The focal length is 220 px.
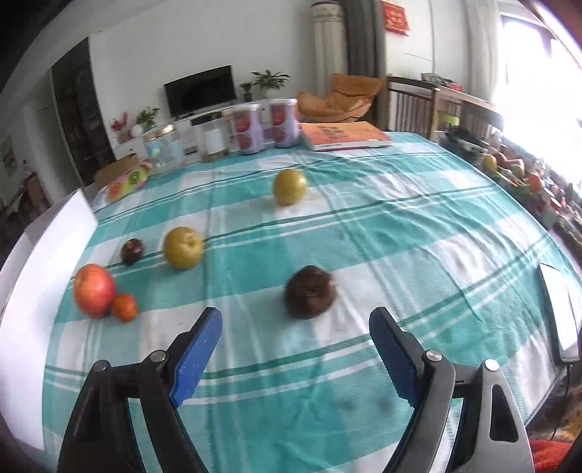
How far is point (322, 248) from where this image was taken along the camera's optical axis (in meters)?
0.249

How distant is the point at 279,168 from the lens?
41.0 centimetres

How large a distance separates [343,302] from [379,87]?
2.254 m

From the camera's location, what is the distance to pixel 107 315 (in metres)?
0.195

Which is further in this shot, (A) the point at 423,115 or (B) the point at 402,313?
(A) the point at 423,115

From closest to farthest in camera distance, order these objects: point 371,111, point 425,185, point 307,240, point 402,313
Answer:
point 402,313
point 307,240
point 425,185
point 371,111

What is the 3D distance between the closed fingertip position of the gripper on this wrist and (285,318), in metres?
0.065

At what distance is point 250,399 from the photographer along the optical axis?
0.139 m

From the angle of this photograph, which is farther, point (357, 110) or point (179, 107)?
point (179, 107)

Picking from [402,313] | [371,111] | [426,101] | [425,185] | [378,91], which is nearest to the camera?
[402,313]

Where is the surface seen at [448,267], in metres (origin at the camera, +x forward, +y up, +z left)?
(0.211, -0.019, -0.176)

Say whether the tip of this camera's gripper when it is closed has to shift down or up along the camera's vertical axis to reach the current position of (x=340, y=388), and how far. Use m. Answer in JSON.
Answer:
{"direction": "down", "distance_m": 0.067}

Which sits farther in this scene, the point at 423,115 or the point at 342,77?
the point at 342,77

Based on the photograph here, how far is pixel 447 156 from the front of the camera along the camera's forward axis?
1.444ft

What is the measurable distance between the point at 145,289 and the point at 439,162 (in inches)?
23.79

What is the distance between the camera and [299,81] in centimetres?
218.7

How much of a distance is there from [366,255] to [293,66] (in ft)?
9.448

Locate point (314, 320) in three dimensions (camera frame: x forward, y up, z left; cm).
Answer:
(18.6, -6.1, -1.8)

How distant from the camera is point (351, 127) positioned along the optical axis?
51.2 centimetres

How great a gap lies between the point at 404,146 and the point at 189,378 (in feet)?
1.995

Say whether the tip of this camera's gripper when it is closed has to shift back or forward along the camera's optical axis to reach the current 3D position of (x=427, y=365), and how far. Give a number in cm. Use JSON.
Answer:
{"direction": "back", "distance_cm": 6.8}

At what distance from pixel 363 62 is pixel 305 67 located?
761 millimetres

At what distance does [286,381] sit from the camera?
149 millimetres

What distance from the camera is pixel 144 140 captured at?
1.293 feet

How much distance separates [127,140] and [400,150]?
3.107m

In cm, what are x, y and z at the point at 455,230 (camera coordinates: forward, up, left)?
(25.2, 2.8, -22.4)

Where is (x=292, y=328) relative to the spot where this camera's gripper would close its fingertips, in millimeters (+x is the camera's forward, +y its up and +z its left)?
(53, -30, 3)
